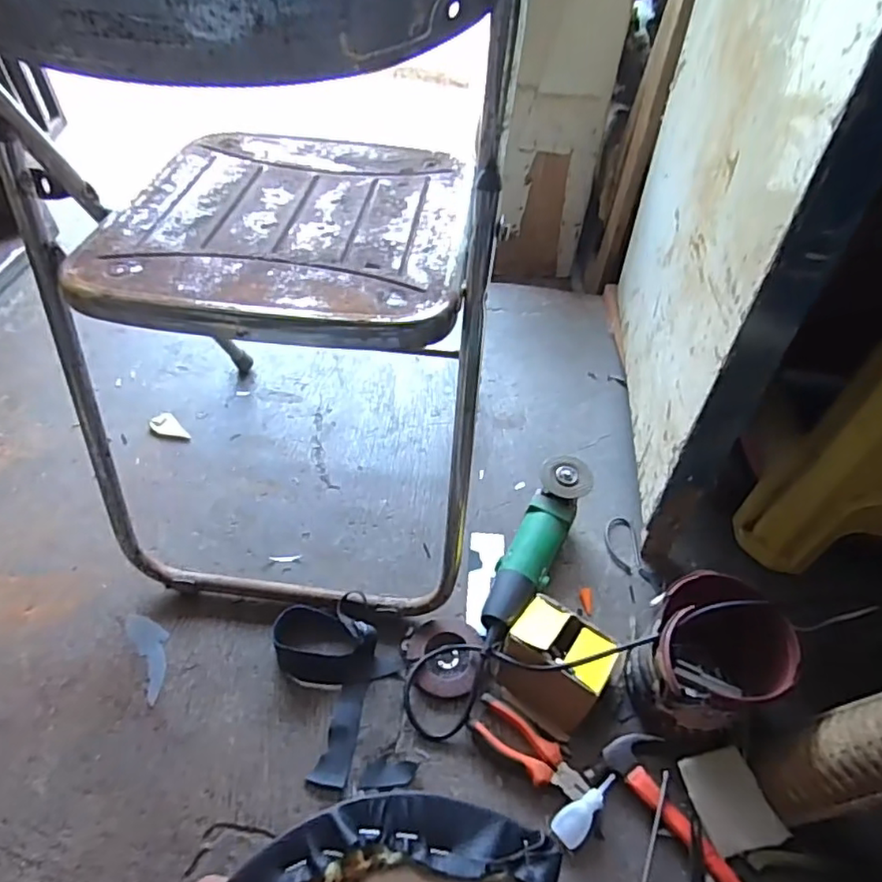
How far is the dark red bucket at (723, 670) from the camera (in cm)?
67.2
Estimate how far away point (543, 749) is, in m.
0.661
